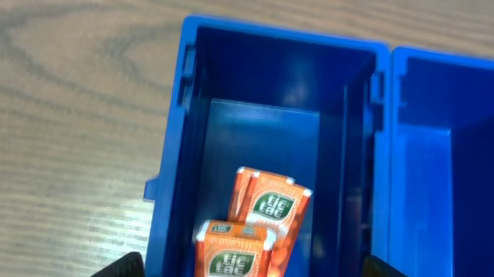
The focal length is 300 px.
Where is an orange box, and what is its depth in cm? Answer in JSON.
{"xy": [233, 244], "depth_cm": 14.5}
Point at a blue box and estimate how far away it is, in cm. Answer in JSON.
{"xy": [320, 123], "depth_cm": 21.6}
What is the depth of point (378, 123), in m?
0.139
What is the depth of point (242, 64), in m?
0.165
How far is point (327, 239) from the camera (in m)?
0.173
